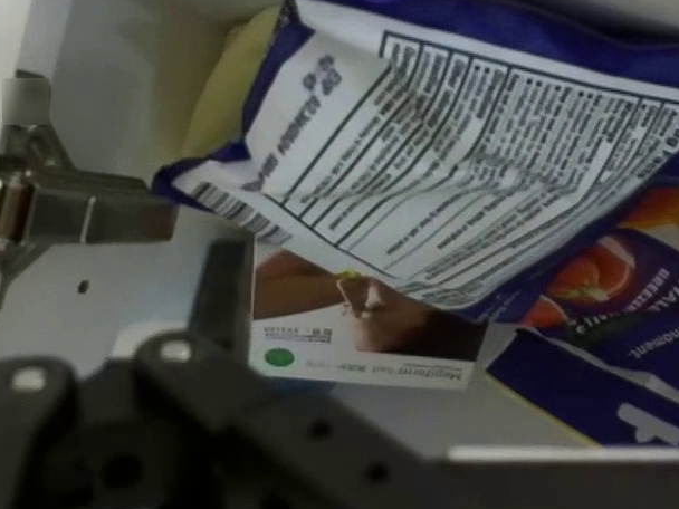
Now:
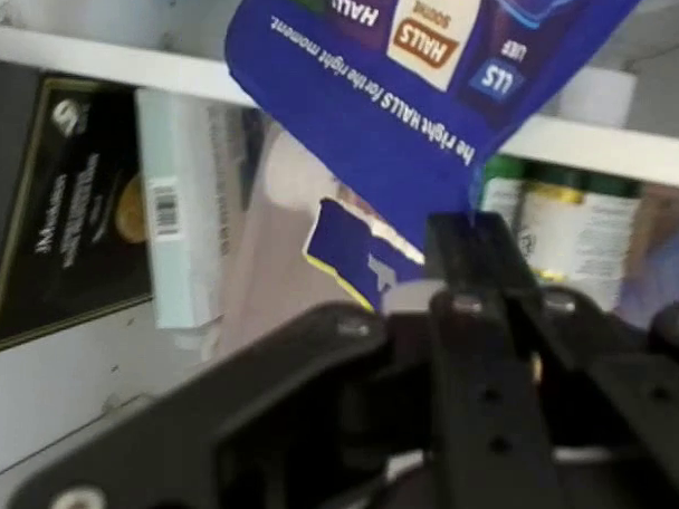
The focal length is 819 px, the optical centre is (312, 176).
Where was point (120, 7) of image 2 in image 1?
out of view
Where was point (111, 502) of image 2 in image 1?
on the gripper
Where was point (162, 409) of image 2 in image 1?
on the gripper
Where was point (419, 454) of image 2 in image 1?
on the gripper
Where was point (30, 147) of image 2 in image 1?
out of view
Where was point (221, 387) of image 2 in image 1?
on the gripper
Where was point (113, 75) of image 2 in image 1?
out of view
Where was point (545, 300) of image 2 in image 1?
on the gripper
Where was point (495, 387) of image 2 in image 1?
on the gripper
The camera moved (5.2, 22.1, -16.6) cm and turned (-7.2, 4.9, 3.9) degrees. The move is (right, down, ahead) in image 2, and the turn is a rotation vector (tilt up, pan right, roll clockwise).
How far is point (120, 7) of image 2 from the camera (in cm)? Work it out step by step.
In image 1: out of view, so can't triangulate
Depth: about 54.7 cm
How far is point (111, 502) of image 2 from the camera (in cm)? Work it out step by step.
In image 1: it moves with the camera, so can't triangulate
Depth: about 8.6 cm
